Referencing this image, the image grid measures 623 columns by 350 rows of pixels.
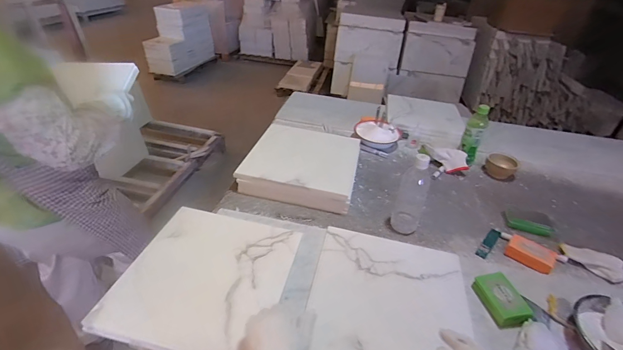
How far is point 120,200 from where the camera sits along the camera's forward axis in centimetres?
94.8

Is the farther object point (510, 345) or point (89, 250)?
point (89, 250)

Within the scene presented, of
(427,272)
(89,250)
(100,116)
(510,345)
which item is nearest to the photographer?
(510,345)

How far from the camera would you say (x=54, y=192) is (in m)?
0.746

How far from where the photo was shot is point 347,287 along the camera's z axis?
2.076ft

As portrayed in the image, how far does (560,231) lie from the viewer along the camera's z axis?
2.814 feet

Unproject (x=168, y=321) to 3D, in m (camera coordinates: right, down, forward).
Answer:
(-0.249, 0.255, 0.553)

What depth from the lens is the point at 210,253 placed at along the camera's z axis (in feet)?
2.185

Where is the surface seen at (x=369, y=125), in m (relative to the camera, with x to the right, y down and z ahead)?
(0.209, -0.179, 1.148)

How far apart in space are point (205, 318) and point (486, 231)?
702 mm

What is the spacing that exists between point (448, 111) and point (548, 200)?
50.9 cm

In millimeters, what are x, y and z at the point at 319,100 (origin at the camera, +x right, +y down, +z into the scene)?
(31, -309, 1306)

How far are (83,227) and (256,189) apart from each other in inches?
18.23

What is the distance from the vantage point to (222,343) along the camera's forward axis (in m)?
0.519

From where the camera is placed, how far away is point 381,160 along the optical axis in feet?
3.468

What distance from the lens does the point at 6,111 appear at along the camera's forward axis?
57.0 centimetres

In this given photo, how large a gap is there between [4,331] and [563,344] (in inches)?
64.14

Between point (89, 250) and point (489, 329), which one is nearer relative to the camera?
point (489, 329)

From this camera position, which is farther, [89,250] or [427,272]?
[89,250]

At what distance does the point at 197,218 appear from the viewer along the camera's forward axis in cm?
72.3

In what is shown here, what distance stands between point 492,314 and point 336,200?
40.3 centimetres

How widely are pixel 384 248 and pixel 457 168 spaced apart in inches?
18.70

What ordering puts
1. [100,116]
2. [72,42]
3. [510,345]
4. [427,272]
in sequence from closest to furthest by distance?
[510,345] → [427,272] → [100,116] → [72,42]
